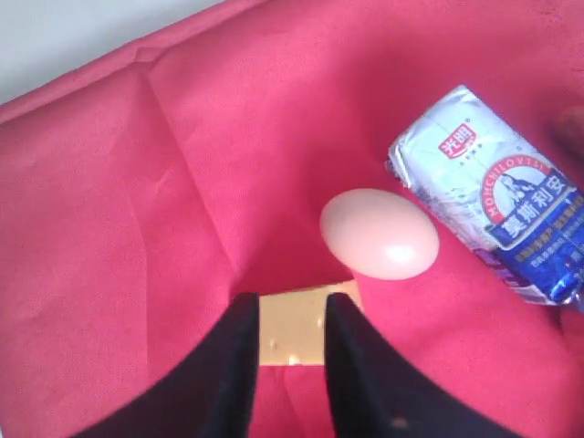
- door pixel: not in this picture
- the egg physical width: 6 cm
